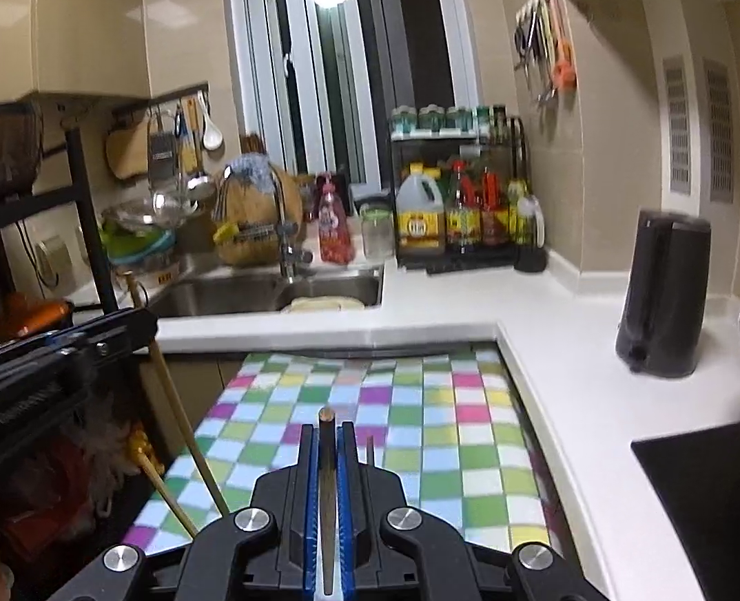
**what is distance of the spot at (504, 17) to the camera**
About 1078 millimetres

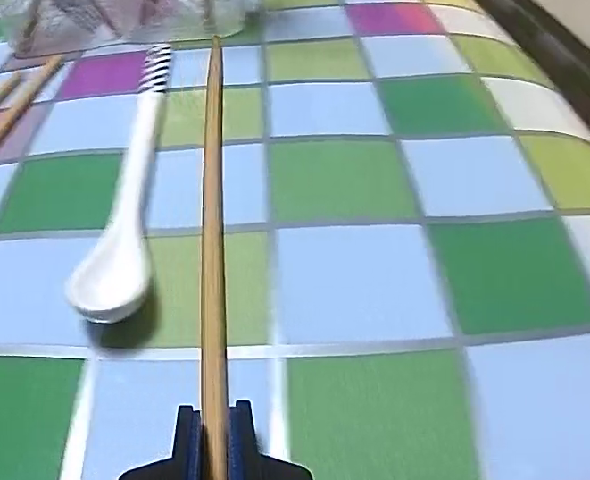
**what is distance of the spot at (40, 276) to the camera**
About 160 millimetres

